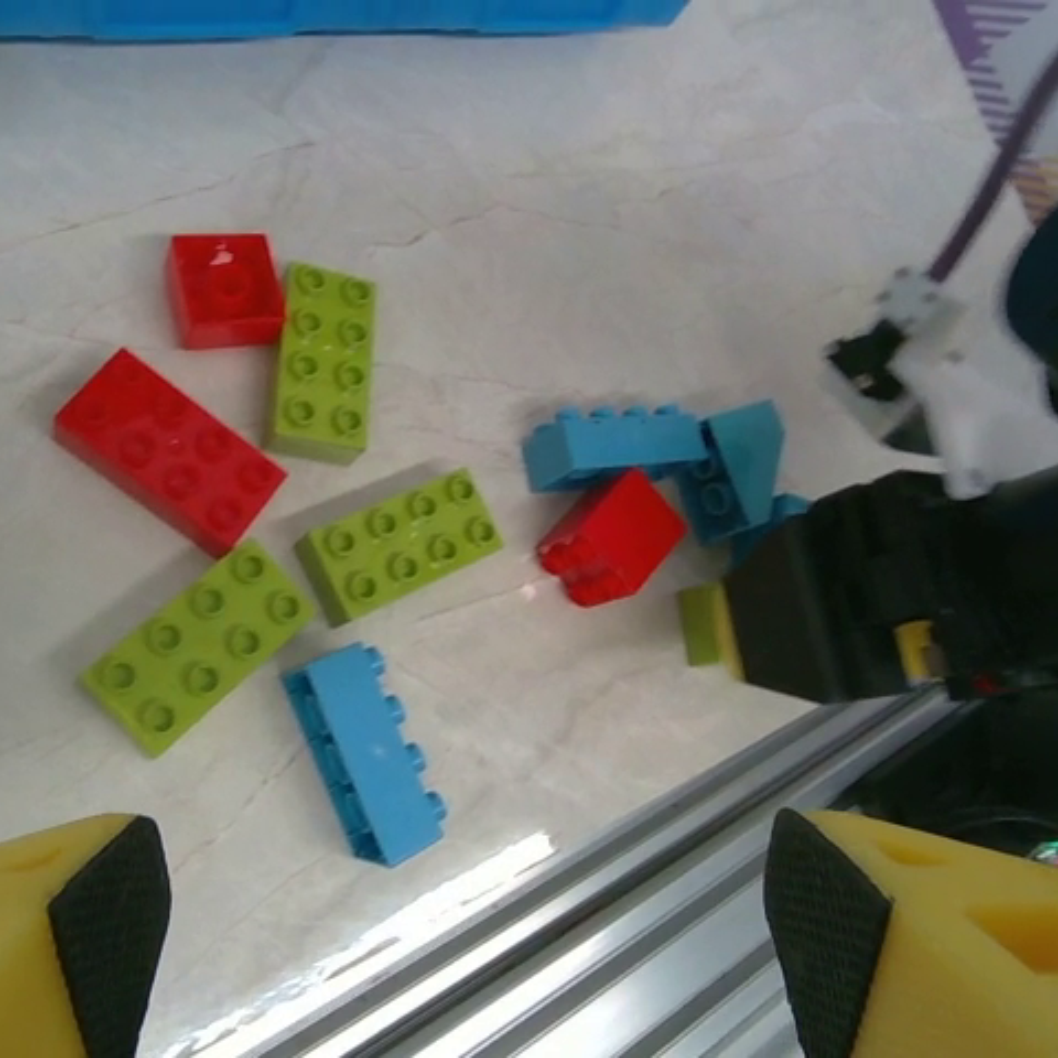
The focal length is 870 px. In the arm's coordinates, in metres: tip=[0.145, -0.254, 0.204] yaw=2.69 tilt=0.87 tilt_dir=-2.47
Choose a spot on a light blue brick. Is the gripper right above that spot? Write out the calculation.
Light blue brick: pixel (391, 816)
Going straight down, the gripper lands at: (168, 826)
Error right in the picture: about 0.056 m
Error up in the picture: about 0.003 m
Picture right, in the arm's axes = (cos(yaw), sin(yaw)) = (cos(2.69), sin(2.69)) = (-0.900, 0.436)
Picture up, in the arm's axes = (-sin(yaw), cos(yaw)) = (-0.436, -0.900)
Move = error right * picture right + error up * picture up = 0.056 * (-0.900, 0.436) + 0.003 * (-0.436, -0.900) = (-0.052, 0.022) m
Target = tip + move = (0.145, -0.254) + (-0.052, 0.022) = (0.093, -0.232) m
Distance to move = sqrt((-0.052)^2 + 0.022^2) = 0.056 m
Lined up (within 0.02 m)? 0.056 >= 0.02, so no
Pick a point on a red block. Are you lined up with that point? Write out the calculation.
Red block: pixel (186, 463)
Going straight down, the gripper lands at: (168, 826)
Error right in the picture: about -0.008 m (as if seen from straight overhead; perspective puts the point's pixel right of the landing spot)
Error up in the picture: about 0.105 m
Picture right, in the arm's axes = (cos(yaw), sin(yaw)) = (cos(2.69), sin(2.69)) = (-0.900, 0.436)
Picture up, in the arm's axes = (-sin(yaw), cos(yaw)) = (-0.436, -0.900)
Move = error right * picture right + error up * picture up = -0.008 * (-0.900, 0.436) + 0.105 * (-0.436, -0.900) = (-0.039, -0.098) m
Target = tip + move = (0.145, -0.254) + (-0.039, -0.098) = (0.106, -0.352) m
Distance to move = sqrt((-0.039)^2 + (-0.098)^2) = 0.105 m
Lined up (within 0.02 m)? 0.105 >= 0.02, so no
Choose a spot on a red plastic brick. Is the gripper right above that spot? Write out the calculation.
Red plastic brick: pixel (223, 287)
Going straight down, the gripper lands at: (168, 826)
Error right in the picture: about -0.002 m
Error up in the picture: about 0.165 m
Picture right, in the arm's axes = (cos(yaw), sin(yaw)) = (cos(2.69), sin(2.69)) = (-0.900, 0.436)
Picture up, in the arm's axes = (-sin(yaw), cos(yaw)) = (-0.436, -0.900)
Move = error right * picture right + error up * picture up = -0.002 * (-0.900, 0.436) + 0.165 * (-0.436, -0.900) = (-0.070, -0.149) m
Target = tip + move = (0.145, -0.254) + (-0.070, -0.149) = (0.075, -0.403) m
Distance to move = sqrt((-0.070)^2 + (-0.149)^2) = 0.165 m
Lined up (within 0.02 m)? 0.165 >= 0.02, so no
